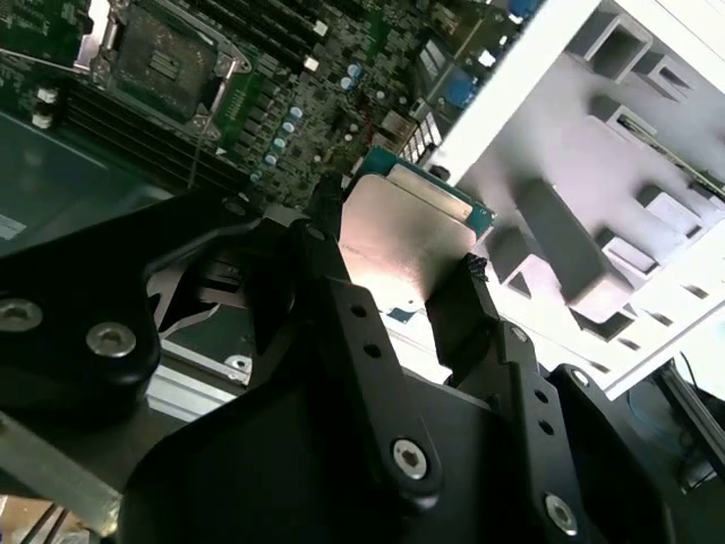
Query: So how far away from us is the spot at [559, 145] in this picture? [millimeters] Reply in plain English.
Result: From where the picture was taken, the spot at [559, 145] is about 344 millimetres away.
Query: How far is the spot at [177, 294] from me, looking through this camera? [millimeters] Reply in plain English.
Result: Seen from the camera, the spot at [177, 294] lies at a depth of 101 millimetres.
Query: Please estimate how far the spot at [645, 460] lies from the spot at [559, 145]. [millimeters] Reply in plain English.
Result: From the spot at [645, 460] to the spot at [559, 145] it is 303 millimetres.
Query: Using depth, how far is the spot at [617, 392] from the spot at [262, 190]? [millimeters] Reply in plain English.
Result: Going straight from the spot at [617, 392] to the spot at [262, 190] covers 442 millimetres.
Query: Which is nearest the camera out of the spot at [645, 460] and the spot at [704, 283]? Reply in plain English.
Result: When the spot at [645, 460] and the spot at [704, 283] are compared by distance to the camera, the closer is the spot at [645, 460].
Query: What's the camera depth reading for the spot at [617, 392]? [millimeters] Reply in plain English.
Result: Seen from the camera, the spot at [617, 392] lies at a depth of 500 millimetres.
